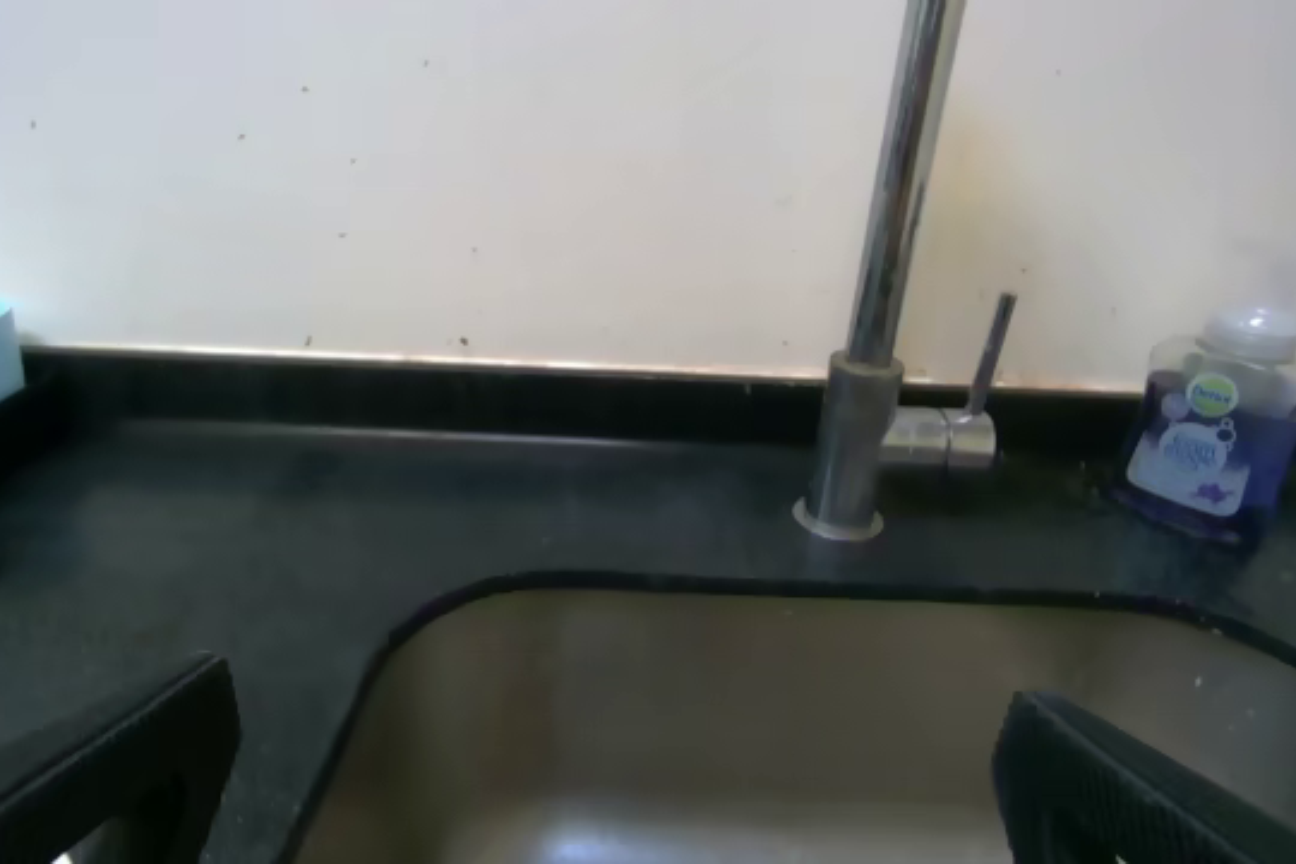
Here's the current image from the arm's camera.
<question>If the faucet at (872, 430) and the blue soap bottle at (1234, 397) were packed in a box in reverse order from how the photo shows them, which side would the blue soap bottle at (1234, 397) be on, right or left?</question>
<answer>left</answer>
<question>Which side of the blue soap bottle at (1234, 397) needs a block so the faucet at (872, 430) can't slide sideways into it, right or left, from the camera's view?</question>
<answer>left</answer>
